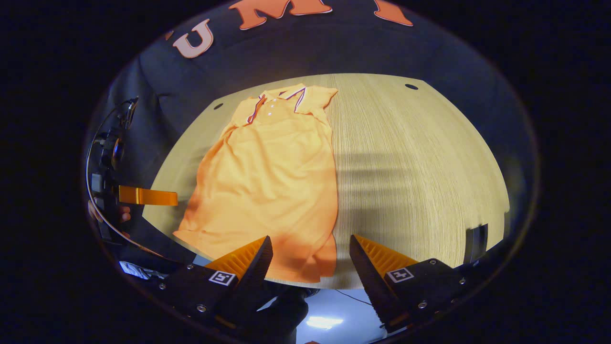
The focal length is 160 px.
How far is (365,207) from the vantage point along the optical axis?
0.174 m

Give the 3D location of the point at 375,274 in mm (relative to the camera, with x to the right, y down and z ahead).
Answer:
(44, 72, 71)

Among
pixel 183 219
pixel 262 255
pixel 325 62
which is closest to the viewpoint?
pixel 262 255

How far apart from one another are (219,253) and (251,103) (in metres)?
0.414

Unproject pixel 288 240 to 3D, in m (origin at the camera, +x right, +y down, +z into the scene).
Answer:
(-0.021, 0.085, 0.165)

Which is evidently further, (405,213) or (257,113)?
(257,113)

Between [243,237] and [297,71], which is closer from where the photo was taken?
[243,237]

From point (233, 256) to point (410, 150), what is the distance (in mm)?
279

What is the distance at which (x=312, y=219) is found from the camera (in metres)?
0.174

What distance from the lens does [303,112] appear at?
295 millimetres

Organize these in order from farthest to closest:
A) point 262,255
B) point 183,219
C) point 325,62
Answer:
point 325,62 > point 183,219 > point 262,255

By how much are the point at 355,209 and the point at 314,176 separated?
0.074 meters

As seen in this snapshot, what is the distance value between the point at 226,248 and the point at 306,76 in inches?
26.15

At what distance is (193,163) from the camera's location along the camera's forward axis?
0.302 metres

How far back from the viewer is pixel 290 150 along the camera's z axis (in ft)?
0.807

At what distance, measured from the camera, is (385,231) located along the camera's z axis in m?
0.151

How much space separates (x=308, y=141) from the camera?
0.249 meters

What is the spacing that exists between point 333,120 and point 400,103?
191 millimetres

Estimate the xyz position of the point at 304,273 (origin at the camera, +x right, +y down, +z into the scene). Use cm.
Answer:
(-0.2, 12.3, 13.7)

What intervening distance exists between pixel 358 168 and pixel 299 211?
0.344 feet

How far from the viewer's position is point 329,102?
0.321 m

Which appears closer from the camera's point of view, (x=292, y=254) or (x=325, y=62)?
(x=292, y=254)

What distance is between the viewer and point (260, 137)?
0.282 m
